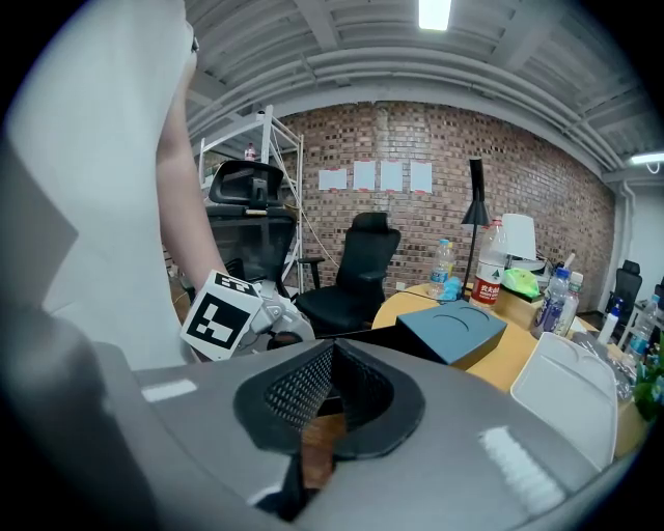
**For my depth test, please say which of point [232, 308] and the box at [452, 330] is the farther object. Answer in a sentence.**
Seen from the camera, of point [232, 308] and the box at [452, 330] the further one is the box at [452, 330].

**Which has more distance from the camera: point [321, 173] or point [295, 221]? Answer in a sentence.**
Comparing how far point [295, 221] and point [321, 173] are from the camera, the farther is point [321, 173].

**Does the gap between the lens and point [457, 303] exceed 20 centimeters? Answer yes or no.**
Yes.

**Quick sanity check: point [427, 161] more than 94 centimeters out from the camera? Answer yes or no.**
Yes.

